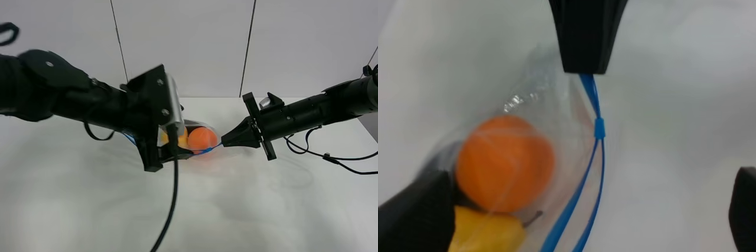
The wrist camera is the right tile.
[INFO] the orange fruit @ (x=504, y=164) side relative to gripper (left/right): left
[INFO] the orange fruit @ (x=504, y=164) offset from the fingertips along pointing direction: 15.9 centimeters
